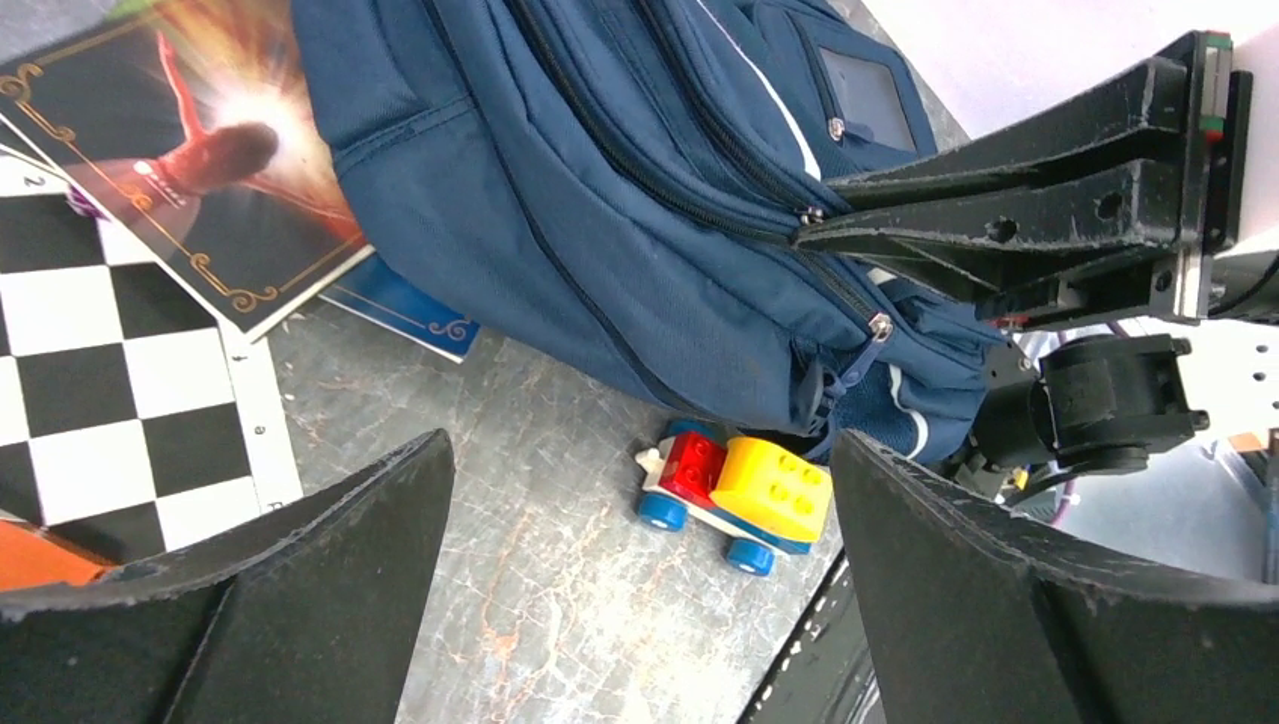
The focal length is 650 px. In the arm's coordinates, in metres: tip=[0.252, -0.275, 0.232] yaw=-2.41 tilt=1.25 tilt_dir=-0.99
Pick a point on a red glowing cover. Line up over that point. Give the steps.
Red glowing cover: pixel (162, 104)
Going straight down, the gripper lands at: (467, 528)
Error right in the image ≈ -0.157 m
Error up in the image ≈ 0.171 m
Image right, in the arm's axes = (cos(yaw), sin(yaw)) = (cos(-2.41), sin(-2.41)) = (-0.744, -0.668)
Image up, in the arm's axes = (-sin(yaw), cos(yaw)) = (0.668, -0.744)
Move = error right × image right + error up × image up = -0.157 × (-0.744, -0.668) + 0.171 × (0.668, -0.744) = (0.231, -0.022) m
New position = tip + move = (0.252, -0.275) + (0.231, -0.022) = (0.483, -0.297) m
Length of the move = √(0.231² + (-0.022)²) = 0.232 m
Lined up already (within 0.02 m)? 0.232 ≥ 0.02, so no
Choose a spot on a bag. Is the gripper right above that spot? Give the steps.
Bag: pixel (588, 147)
Going straight down, the gripper lands at: (467, 528)
Error right in the image ≈ 0.004 m
Error up in the image ≈ 0.123 m
Image right, in the arm's axes = (cos(yaw), sin(yaw)) = (cos(-2.41), sin(-2.41)) = (-0.744, -0.668)
Image up, in the arm's axes = (-sin(yaw), cos(yaw)) = (0.668, -0.744)
Move = error right × image right + error up × image up = 0.004 × (-0.744, -0.668) + 0.123 × (0.668, -0.744) = (0.079, -0.094) m
New position = tip + move = (0.252, -0.275) + (0.079, -0.094) = (0.331, -0.369) m
Length of the move = √(0.079² + (-0.094)²) = 0.123 m
Lined up (within 0.02 m)? 0.123 ≥ 0.02, so no
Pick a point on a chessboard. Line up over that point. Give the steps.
Chessboard: pixel (144, 436)
Going straight down, the gripper lands at: (467, 528)
Error right in the image ≈ -0.146 m
Error up in the image ≈ 0.035 m
Image right, in the arm's axes = (cos(yaw), sin(yaw)) = (cos(-2.41), sin(-2.41)) = (-0.744, -0.668)
Image up, in the arm's axes = (-sin(yaw), cos(yaw)) = (0.668, -0.744)
Move = error right × image right + error up × image up = -0.146 × (-0.744, -0.668) + 0.035 × (0.668, -0.744) = (0.132, 0.071) m
New position = tip + move = (0.252, -0.275) + (0.132, 0.071) = (0.384, -0.204) m
Length of the move = √(0.132² + 0.071²) = 0.150 m
Lined up already (within 0.02 m)? 0.150 ≥ 0.02, so no
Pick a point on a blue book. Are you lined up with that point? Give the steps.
Blue book: pixel (370, 293)
Going straight down, the gripper lands at: (467, 528)
Error right in the image ≈ -0.062 m
Error up in the image ≈ 0.106 m
Image right, in the arm's axes = (cos(yaw), sin(yaw)) = (cos(-2.41), sin(-2.41)) = (-0.744, -0.668)
Image up, in the arm's axes = (-sin(yaw), cos(yaw)) = (0.668, -0.744)
Move = error right × image right + error up × image up = -0.062 × (-0.744, -0.668) + 0.106 × (0.668, -0.744) = (0.117, -0.037) m
New position = tip + move = (0.252, -0.275) + (0.117, -0.037) = (0.369, -0.312) m
Length of the move = √(0.117² + (-0.037)²) = 0.123 m
Lined up (within 0.02 m)? 0.123 ≥ 0.02, so no
